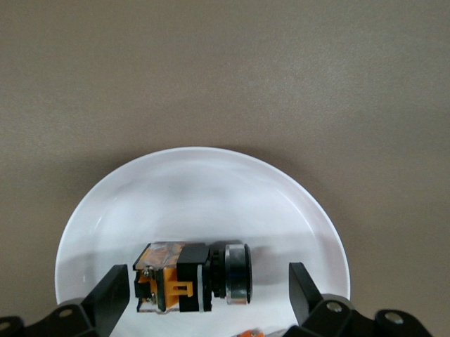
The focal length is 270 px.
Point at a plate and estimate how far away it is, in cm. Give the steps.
Location: (197, 194)
Endpoints: (60, 242), (340, 242)
Size in the image = 340 - 60 = 280 px
Real size: about 17.1 cm
Depth = focal length * real size / size in the image = 270 * 17.1 / 280 = 16.5 cm
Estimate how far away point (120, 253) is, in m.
0.184
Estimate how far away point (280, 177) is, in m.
0.162
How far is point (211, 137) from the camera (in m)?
0.175
